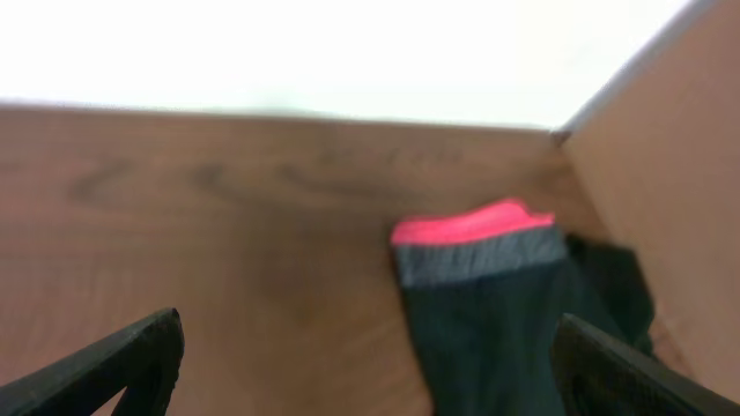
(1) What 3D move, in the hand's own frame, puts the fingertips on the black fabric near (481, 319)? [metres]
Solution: right 0.100 m, down 0.156 m and forward 0.187 m
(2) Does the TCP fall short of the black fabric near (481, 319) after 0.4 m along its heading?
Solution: no
